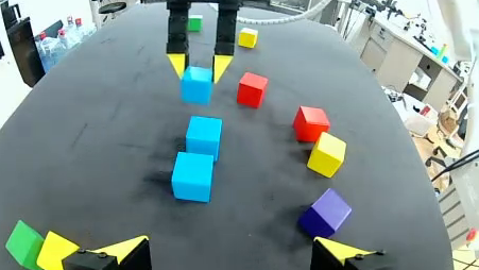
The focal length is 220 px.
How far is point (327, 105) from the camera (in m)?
0.310
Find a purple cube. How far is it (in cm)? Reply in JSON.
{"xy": [322, 220], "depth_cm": 16.4}
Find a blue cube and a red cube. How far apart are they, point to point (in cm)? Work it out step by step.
Blue cube: at (192, 172), depth ≈ 17.5 cm
Red cube: at (310, 122), depth ≈ 23.1 cm
Difference in the image plane ≈ 12.8 cm
Depth difference = 23.1 − 17.5 = 5.6 cm
Total distance = √(difference in the image plane² + depth difference²) = √(12.8² + 5.6²) = 14.0 cm
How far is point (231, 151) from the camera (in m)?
0.231
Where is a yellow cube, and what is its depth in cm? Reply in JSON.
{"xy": [327, 156], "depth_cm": 20.7}
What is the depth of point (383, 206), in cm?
20.9
